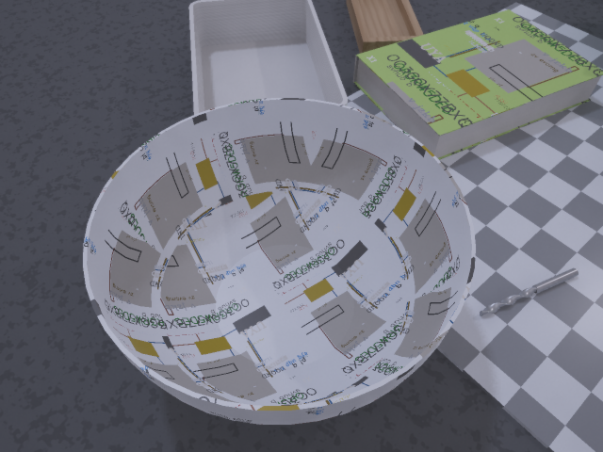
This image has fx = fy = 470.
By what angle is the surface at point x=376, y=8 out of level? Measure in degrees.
Around 0°.
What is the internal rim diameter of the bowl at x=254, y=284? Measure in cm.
Around 17.3 cm.
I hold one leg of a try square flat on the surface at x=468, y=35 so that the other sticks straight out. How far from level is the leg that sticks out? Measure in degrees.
Around 90°.
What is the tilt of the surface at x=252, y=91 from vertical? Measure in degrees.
Around 90°.
